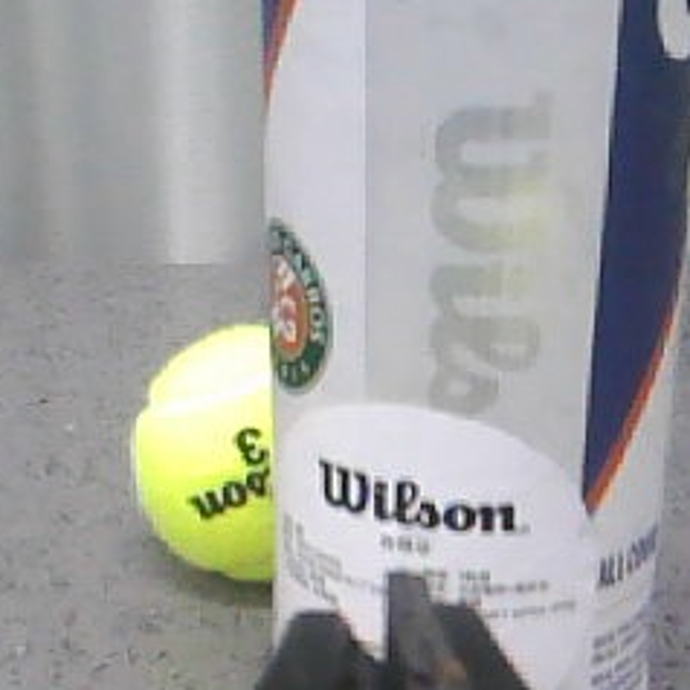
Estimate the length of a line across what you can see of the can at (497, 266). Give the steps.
Physical size ≈ 6.9 cm
Edge pixels: (271, 266), (682, 266)
Apparent size = 682 − 271 = 411 px
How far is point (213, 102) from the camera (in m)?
0.618
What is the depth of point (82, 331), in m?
0.561
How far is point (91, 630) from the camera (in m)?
0.360
